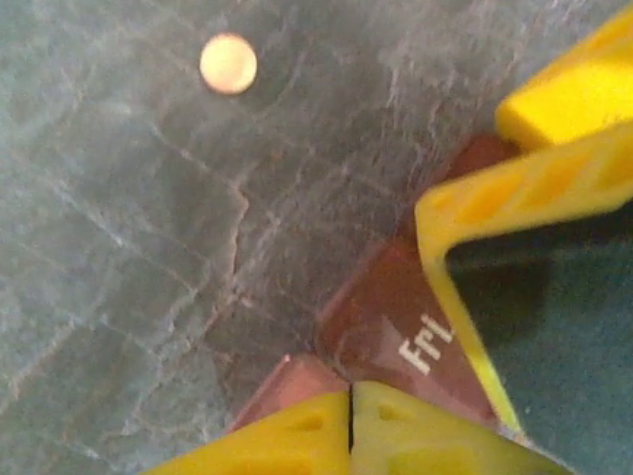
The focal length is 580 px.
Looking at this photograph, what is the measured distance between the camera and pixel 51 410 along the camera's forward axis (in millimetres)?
118

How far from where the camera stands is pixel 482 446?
65mm

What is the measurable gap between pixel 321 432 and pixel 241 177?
0.211 feet

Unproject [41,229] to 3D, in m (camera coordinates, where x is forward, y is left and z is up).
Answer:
(0.114, 0.053, 0.002)

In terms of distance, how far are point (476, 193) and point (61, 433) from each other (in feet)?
0.306

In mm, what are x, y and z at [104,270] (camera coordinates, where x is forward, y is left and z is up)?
(118, 42, -6)

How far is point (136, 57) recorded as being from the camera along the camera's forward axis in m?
0.115

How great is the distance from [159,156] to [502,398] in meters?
0.079

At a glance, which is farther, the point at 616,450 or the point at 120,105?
the point at 120,105

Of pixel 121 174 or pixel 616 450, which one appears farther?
pixel 121 174

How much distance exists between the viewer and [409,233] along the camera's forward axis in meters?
0.132

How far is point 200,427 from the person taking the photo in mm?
126

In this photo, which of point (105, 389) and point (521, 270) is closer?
point (521, 270)

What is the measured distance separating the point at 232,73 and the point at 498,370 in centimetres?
7.6

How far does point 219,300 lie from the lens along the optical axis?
0.124 meters

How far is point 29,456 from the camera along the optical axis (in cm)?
11.7

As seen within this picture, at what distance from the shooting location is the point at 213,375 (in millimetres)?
125
